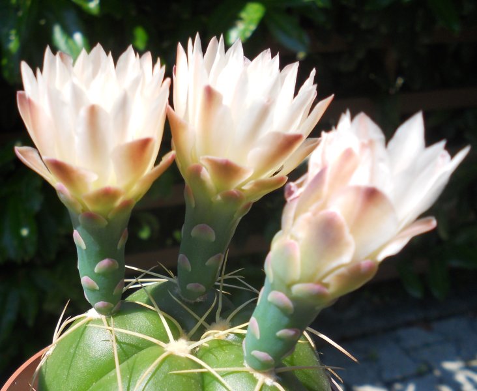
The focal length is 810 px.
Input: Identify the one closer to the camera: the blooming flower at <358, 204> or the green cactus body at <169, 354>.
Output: blooming flower
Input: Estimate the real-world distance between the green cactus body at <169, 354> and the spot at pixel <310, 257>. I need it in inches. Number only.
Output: 2.5
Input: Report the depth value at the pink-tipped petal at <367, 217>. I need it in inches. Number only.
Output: 8.1
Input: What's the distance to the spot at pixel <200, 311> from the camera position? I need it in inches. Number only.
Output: 10.8
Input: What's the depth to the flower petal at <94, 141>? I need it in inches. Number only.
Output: 9.0
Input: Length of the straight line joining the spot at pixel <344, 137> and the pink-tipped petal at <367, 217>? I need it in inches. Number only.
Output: 0.9
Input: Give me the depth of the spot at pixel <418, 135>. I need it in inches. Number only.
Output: 8.4
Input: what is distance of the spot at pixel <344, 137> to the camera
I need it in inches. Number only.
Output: 8.4
